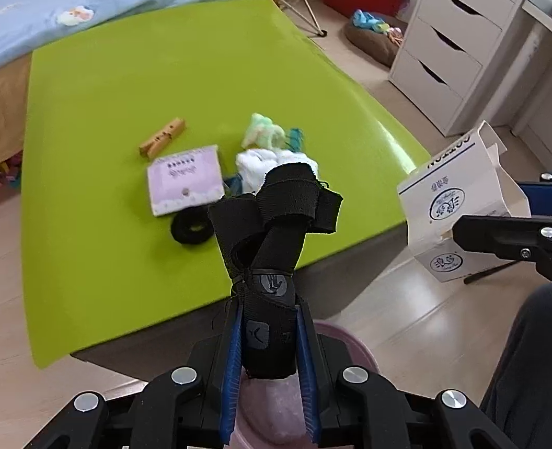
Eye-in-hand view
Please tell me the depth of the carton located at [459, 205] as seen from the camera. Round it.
approx. 0.14 m
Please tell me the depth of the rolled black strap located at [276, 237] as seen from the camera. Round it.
approx. 0.12 m
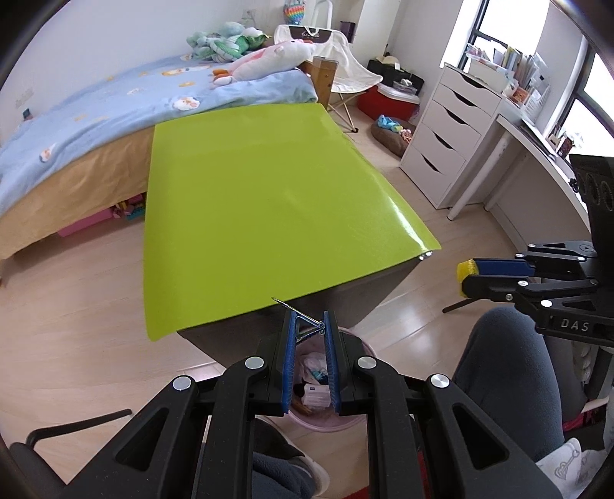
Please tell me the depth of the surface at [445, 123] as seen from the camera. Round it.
approx. 0.83 m
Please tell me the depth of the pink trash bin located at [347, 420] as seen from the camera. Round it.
approx. 0.37 m
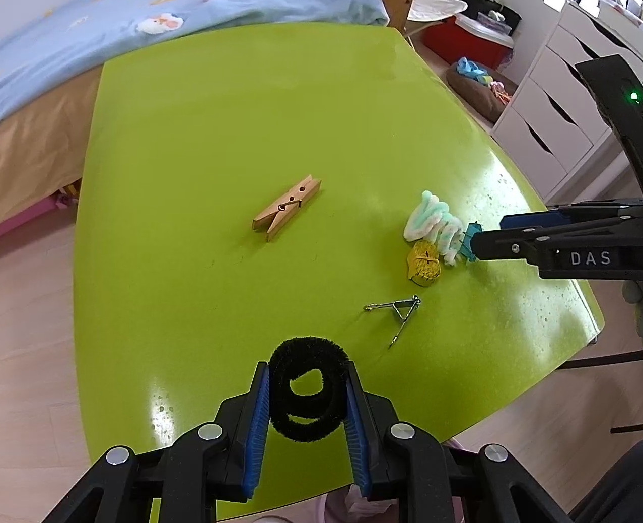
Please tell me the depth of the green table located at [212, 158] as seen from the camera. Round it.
approx. 0.23 m
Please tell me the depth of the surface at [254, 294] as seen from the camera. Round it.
approx. 0.18 m
